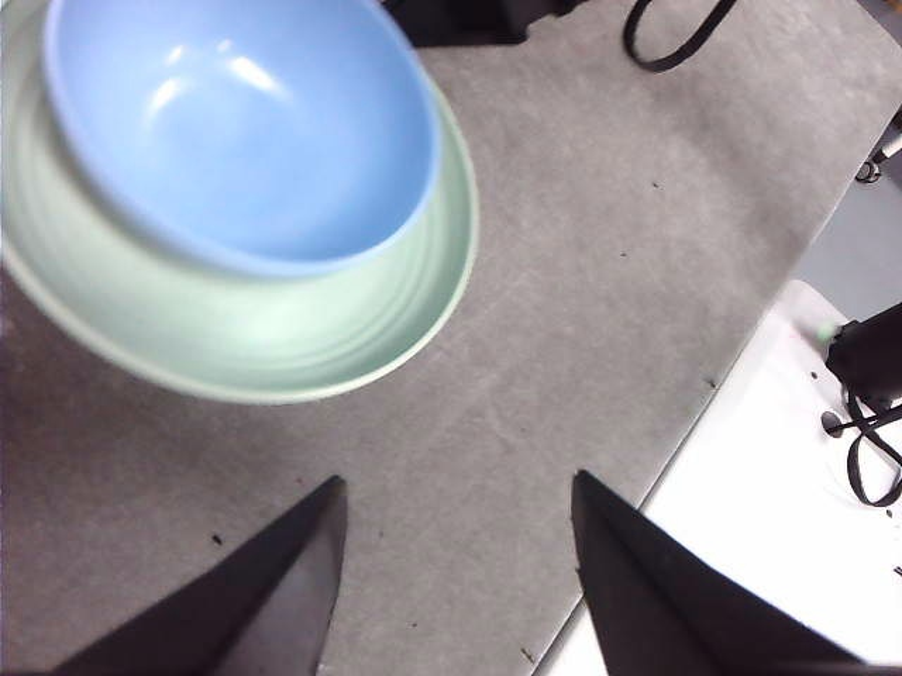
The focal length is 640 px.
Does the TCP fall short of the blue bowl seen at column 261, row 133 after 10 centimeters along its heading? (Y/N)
Y

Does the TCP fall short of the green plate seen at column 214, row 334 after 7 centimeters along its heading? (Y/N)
Y

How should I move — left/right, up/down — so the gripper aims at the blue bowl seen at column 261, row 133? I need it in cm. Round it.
left 9, then up 6

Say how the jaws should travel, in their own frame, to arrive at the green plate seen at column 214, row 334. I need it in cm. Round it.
left 10, then down 2, then forward 14

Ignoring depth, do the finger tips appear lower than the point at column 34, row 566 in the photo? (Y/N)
N

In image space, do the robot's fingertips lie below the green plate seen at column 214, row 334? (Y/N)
Y

